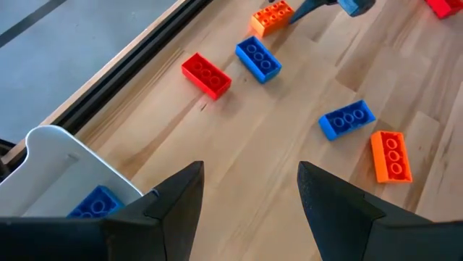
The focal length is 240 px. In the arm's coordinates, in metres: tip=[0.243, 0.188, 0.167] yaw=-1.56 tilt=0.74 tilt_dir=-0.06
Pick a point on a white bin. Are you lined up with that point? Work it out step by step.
White bin: pixel (65, 167)
Going straight down, the gripper lands at: (233, 207)
Gap right in the image ~ -0.200 m
Gap up in the image ~ 0.044 m
Image right, in the arm's axes = (cos(yaw), sin(yaw)) = (cos(-1.56), sin(-1.56)) = (0.011, -1.000)
Image up, in the arm's axes = (-sin(yaw), cos(yaw)) = (1.000, 0.011)
Move = gap right * image right + gap up * image up = -0.200 * (0.011, -1.000) + 0.044 * (1.000, 0.011) = (0.042, 0.200) m
Goal = tip + move = (0.243, 0.188) + (0.042, 0.200) = (0.285, 0.388) m
Distance to move = sqrt(0.042**2 + 0.200**2) = 0.204 m
Lined up (within 0.02 m)? 0.204 >= 0.02, so no
